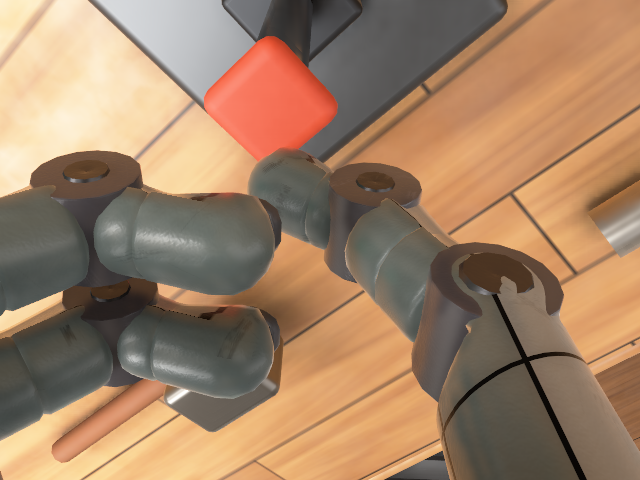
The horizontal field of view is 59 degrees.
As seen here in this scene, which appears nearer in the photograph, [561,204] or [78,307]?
[78,307]

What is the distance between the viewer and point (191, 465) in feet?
1.773

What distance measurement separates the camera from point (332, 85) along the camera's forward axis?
12.08 inches

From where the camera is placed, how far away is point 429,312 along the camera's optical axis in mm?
86

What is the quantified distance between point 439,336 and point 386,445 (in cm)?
47.2

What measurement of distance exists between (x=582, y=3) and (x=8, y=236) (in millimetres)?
321

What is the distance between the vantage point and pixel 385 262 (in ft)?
0.316

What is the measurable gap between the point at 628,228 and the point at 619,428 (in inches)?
12.73

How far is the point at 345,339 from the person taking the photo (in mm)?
447

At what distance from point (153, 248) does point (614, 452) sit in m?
0.062

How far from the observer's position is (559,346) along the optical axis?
73 mm

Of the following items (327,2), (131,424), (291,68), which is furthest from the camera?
(131,424)

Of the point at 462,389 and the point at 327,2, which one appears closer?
the point at 462,389

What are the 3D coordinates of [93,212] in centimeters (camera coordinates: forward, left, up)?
(8.2, 3.3, 0.4)

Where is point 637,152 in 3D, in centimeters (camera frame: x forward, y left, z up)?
(35.5, -19.9, 5.5)

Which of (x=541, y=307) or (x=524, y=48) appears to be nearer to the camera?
(x=541, y=307)

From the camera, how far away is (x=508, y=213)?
1.249 feet

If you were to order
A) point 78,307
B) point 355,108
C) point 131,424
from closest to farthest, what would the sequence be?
point 78,307 → point 355,108 → point 131,424

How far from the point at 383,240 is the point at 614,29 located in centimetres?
28.9

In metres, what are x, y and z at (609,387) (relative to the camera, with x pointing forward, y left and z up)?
(1.599, -0.818, -0.417)

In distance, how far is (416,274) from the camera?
9.1 centimetres

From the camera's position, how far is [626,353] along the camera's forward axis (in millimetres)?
454

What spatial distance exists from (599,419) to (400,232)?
0.043 metres
